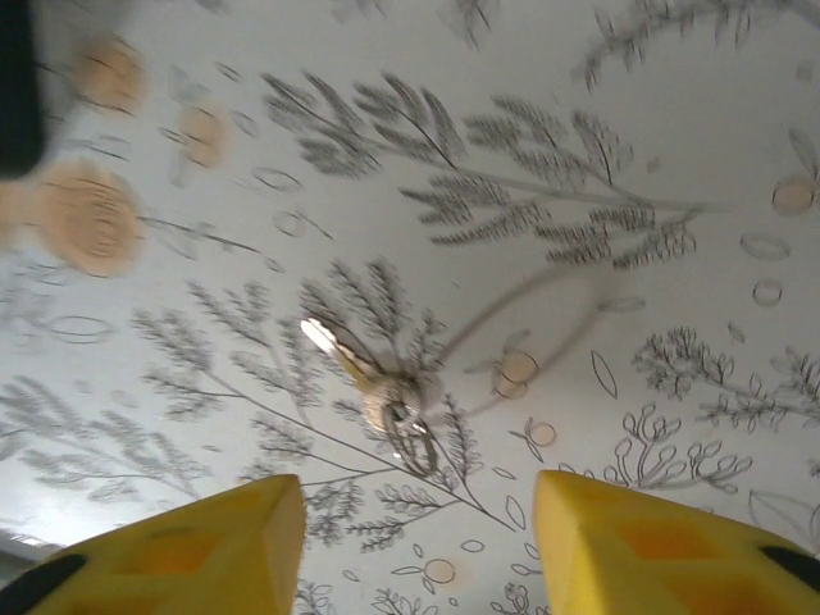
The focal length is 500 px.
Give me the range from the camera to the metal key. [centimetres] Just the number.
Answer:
13.6
